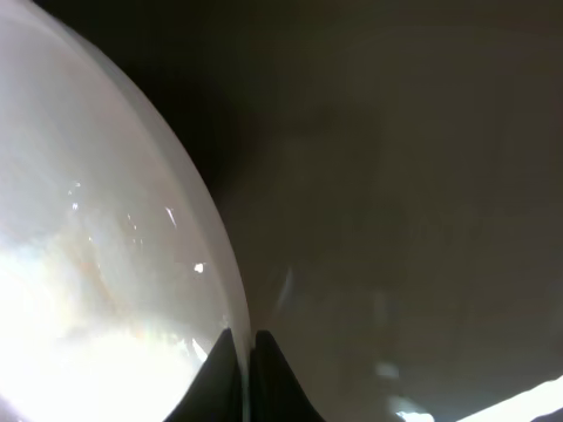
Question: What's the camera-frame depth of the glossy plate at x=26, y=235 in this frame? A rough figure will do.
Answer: 11 cm

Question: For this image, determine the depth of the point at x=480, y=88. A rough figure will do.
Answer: 12 cm

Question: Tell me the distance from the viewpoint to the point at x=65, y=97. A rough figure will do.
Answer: 10 cm

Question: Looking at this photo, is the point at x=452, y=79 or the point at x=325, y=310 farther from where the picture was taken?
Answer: the point at x=325, y=310

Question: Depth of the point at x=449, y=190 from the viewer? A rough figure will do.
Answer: 13 cm

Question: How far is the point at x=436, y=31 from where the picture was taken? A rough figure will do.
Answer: 12 cm

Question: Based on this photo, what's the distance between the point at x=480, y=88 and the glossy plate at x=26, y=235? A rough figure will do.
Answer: 14 cm

